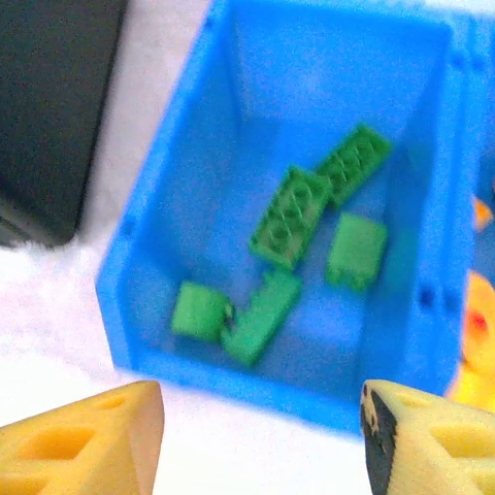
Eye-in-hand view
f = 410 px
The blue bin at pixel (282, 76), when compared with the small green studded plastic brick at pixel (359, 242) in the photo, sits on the left.
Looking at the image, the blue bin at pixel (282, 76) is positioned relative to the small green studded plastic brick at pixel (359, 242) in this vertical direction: up.
